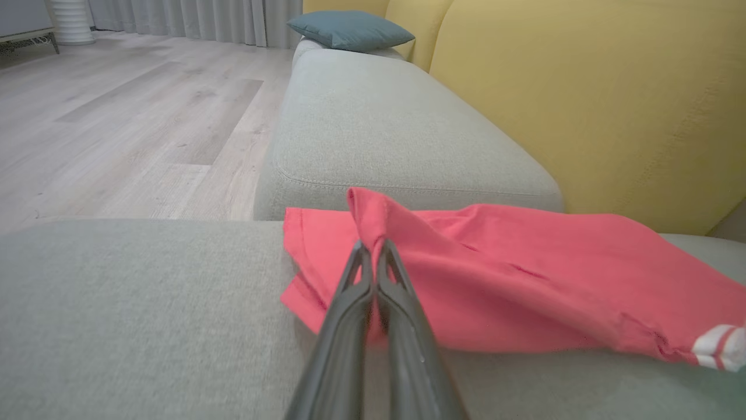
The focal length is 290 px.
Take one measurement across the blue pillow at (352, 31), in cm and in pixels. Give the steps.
Physical size ≈ 55.7 cm
Endpoints: (296, 31), (407, 31)
Size in pixels = 407 − 296 = 111 px
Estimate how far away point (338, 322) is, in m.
0.07
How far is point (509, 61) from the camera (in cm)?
77.3
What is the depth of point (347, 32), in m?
1.28
